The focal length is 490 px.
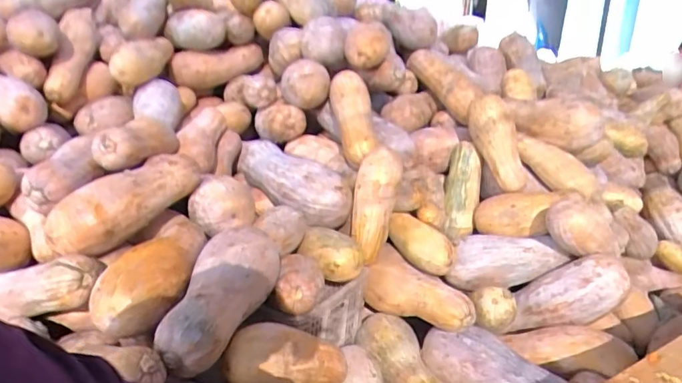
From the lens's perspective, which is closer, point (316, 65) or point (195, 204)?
point (195, 204)

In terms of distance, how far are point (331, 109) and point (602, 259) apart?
0.90m

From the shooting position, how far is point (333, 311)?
48.77 inches

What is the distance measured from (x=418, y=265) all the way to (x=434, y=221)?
18.4 centimetres

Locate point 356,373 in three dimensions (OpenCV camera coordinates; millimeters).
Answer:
(37, 429, 1147)

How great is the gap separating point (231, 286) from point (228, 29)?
1075mm

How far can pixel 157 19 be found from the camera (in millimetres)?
1699

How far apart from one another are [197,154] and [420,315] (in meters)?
0.75

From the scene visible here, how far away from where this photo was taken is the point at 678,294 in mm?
1650

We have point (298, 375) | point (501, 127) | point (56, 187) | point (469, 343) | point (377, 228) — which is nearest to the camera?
point (298, 375)

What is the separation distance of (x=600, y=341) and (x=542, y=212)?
1.350ft

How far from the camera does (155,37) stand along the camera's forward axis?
1.71m

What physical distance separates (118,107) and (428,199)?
104.2 centimetres

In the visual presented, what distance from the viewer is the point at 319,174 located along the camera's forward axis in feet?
4.46

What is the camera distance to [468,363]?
3.872 ft

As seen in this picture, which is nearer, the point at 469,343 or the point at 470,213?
the point at 469,343

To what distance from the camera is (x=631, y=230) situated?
179.0cm

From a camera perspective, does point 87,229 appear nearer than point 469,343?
Yes

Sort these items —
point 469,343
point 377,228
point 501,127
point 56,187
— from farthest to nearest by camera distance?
point 501,127 > point 377,228 > point 469,343 > point 56,187

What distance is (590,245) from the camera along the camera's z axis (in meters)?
1.38

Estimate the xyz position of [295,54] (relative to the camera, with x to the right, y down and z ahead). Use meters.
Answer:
(-0.150, -0.456, 1.618)

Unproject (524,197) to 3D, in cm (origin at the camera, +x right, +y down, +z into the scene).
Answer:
(59.8, 2.1, 158.4)

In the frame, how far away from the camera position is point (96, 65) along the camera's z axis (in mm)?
1577
